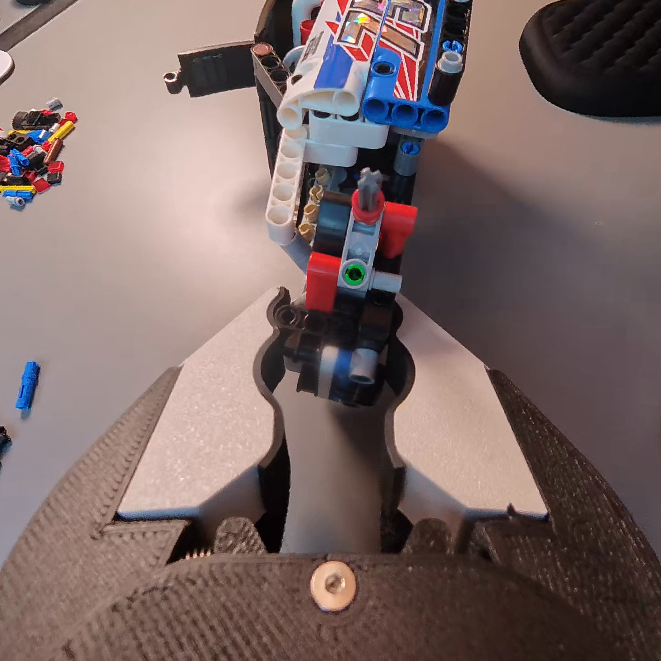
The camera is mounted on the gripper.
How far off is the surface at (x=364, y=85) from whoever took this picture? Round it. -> about 10 cm
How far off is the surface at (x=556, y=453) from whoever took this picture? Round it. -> about 7 cm
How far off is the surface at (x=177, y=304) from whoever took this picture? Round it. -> about 21 cm
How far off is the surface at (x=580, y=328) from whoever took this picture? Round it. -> about 19 cm
